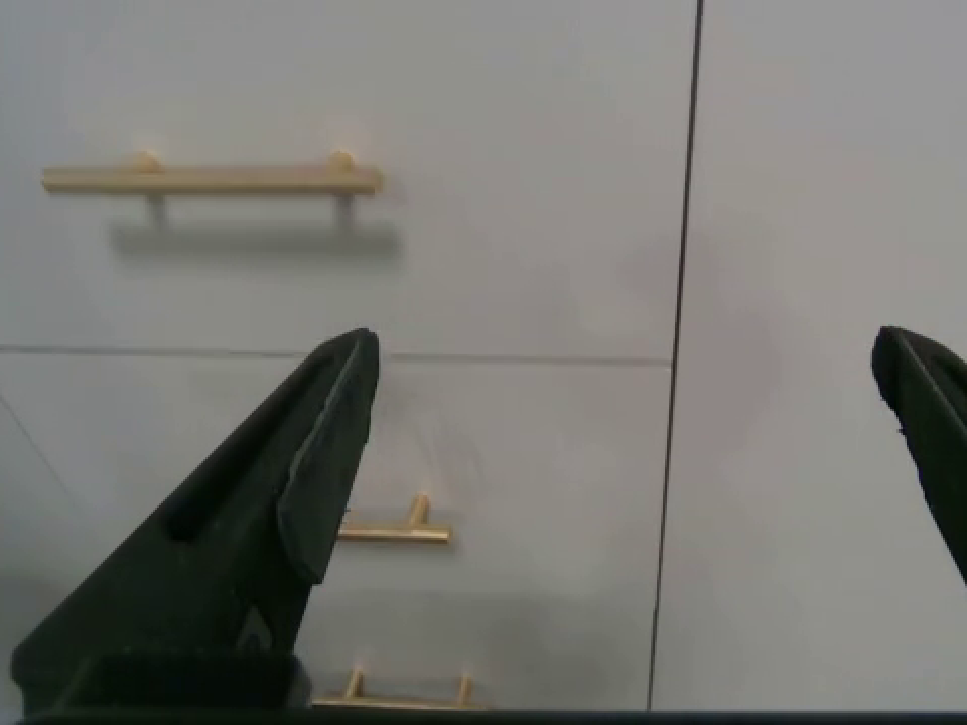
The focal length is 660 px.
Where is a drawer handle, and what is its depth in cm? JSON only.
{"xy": [339, 180], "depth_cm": 26.2}
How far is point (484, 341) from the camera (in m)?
0.35
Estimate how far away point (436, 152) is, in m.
0.28
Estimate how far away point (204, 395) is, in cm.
37.6
